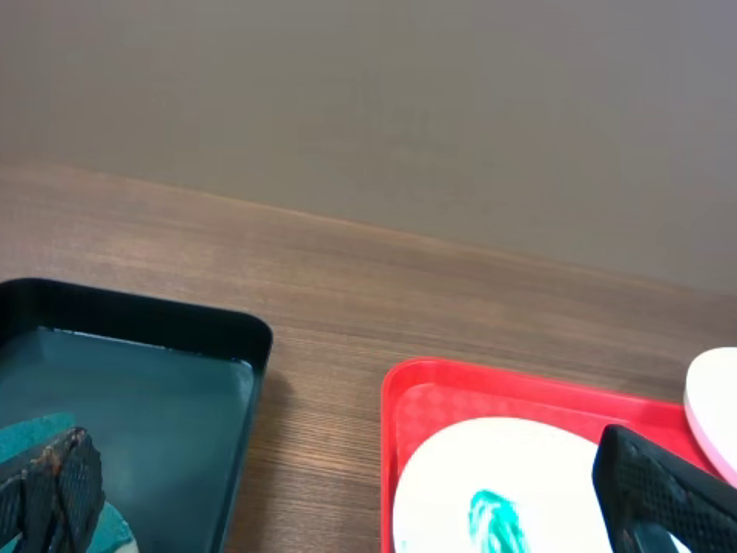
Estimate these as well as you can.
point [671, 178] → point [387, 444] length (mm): 492
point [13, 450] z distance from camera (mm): 222
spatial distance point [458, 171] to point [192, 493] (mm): 447
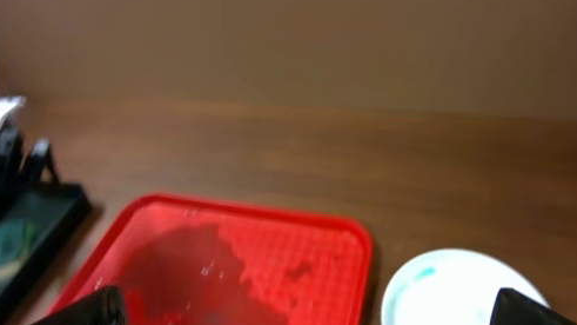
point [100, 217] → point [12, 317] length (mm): 179
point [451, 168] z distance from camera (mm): 594
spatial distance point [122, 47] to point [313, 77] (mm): 405
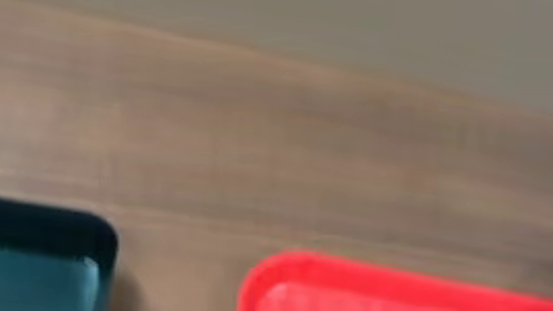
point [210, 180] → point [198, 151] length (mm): 33
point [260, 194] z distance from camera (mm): 520
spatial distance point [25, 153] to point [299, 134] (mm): 227
